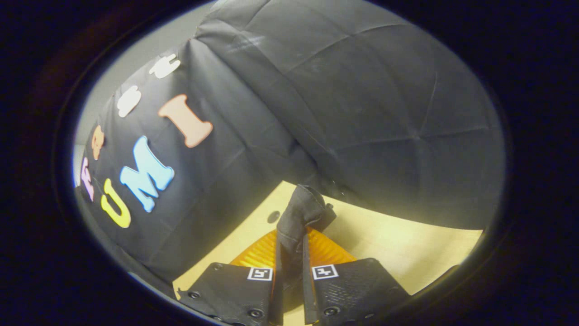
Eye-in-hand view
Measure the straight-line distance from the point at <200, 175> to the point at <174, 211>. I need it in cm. 24.3 cm
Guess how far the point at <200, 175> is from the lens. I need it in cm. 57.1 cm
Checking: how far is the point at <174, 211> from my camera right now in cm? 53.1 cm
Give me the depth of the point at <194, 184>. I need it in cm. 56.6 cm
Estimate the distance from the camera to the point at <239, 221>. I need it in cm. 66.8 cm
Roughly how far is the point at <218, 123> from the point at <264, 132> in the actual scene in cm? 21.4 cm
